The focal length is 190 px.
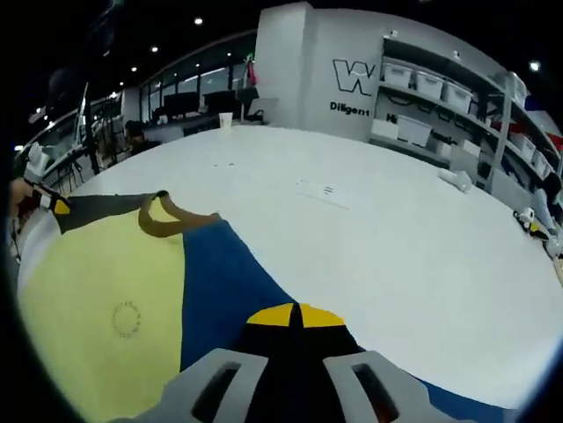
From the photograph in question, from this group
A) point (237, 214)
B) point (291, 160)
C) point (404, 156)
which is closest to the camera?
point (237, 214)

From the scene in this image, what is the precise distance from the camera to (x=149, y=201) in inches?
8.16

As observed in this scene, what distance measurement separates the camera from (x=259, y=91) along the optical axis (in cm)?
206.7

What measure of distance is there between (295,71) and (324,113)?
27.04 inches

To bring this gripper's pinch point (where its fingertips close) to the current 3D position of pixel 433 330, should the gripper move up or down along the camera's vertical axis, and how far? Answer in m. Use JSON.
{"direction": "down", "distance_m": 0.033}

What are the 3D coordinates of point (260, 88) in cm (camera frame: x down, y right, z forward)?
(-179.0, -41.8, 203.9)

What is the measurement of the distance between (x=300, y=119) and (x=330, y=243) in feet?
8.234

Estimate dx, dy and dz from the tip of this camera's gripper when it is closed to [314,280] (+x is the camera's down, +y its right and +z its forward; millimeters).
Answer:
(-8, 7, 15)

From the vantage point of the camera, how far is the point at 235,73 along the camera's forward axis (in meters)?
2.679

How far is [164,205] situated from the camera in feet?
0.674

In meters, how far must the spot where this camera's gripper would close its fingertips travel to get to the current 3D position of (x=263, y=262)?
0.049

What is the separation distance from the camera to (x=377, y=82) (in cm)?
122.8

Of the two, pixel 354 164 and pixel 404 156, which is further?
pixel 404 156

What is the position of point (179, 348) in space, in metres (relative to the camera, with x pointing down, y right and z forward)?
(0.078, -0.069, 0.078)

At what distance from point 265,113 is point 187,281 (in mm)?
2311

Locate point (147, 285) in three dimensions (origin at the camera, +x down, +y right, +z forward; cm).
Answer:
(5.2, -11.6, 11.0)

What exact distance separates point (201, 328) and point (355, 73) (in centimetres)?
262.8

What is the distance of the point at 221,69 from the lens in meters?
2.700

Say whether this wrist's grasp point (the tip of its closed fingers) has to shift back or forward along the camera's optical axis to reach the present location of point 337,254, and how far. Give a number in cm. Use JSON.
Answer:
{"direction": "forward", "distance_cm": 4.1}

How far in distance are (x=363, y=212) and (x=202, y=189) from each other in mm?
234

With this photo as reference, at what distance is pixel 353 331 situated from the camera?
10.6 cm

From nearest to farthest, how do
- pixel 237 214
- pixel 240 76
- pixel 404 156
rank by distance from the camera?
1. pixel 237 214
2. pixel 404 156
3. pixel 240 76

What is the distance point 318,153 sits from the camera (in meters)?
0.455

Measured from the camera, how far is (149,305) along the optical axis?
3.82 inches

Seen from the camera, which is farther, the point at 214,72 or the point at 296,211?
the point at 214,72

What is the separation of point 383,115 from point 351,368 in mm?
2498

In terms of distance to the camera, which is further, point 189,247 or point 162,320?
point 189,247
